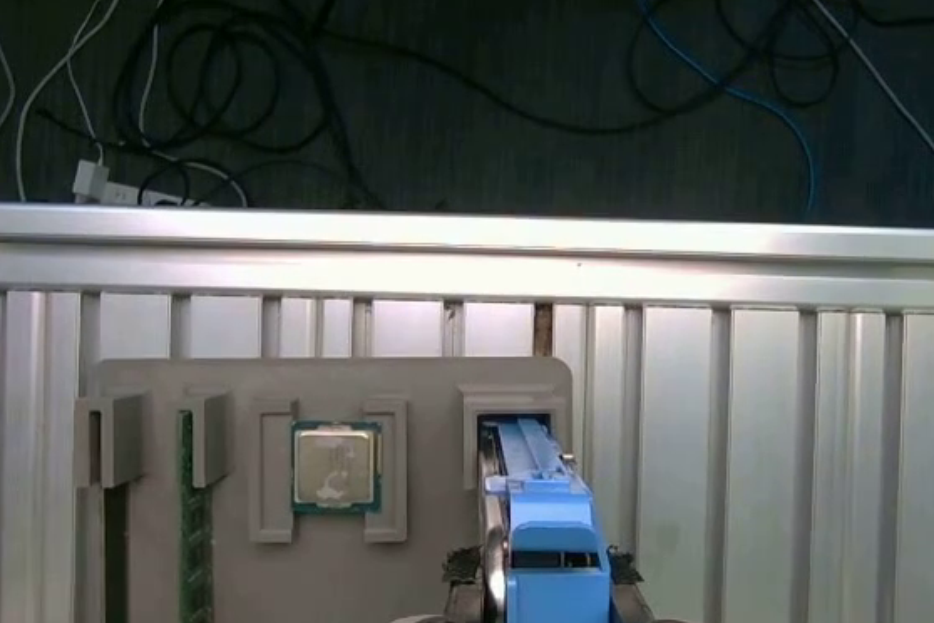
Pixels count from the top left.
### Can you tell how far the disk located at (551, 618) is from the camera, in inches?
5.0 inches

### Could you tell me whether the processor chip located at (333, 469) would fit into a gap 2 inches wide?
Yes

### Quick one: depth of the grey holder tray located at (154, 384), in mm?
280 millimeters

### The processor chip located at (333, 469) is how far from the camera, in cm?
27.0 centimeters

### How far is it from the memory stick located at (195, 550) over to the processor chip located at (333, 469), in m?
0.064 meters

